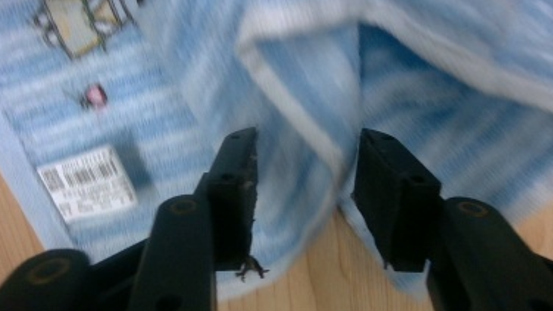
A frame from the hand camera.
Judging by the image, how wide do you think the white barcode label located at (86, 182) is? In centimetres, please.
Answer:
3.5 cm
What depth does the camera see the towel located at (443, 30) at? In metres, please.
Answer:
0.098 m
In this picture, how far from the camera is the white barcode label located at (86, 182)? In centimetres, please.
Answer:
14.0 cm
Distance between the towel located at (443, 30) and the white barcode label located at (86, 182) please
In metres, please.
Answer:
0.151 m
